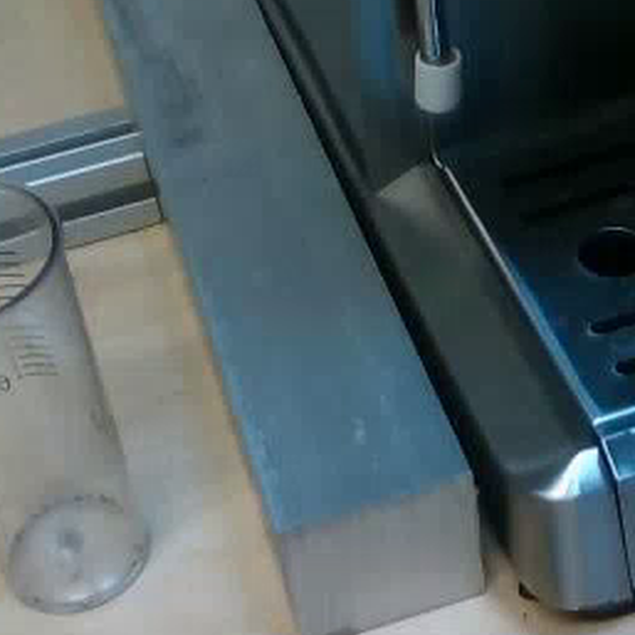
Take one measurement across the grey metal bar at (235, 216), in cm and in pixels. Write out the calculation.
Actual span ≈ 5.0 cm
Edge pixels: (174, 237), (338, 183)
Apparent span = sqrt((338 - 174)^2 + (237 - 183)^2) = 173 px
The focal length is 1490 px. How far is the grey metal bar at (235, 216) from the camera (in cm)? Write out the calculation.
Distance = focal length * actual span / apparent span = 1490 * 5.0 / 173 = 43.1 cm
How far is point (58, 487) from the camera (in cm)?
37.2
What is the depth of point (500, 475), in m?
0.364
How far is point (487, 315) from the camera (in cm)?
39.3
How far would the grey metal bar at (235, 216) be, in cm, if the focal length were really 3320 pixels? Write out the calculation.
Distance = focal length * actual span / apparent span = 3320 * 5.0 / 173 = 96.0 cm
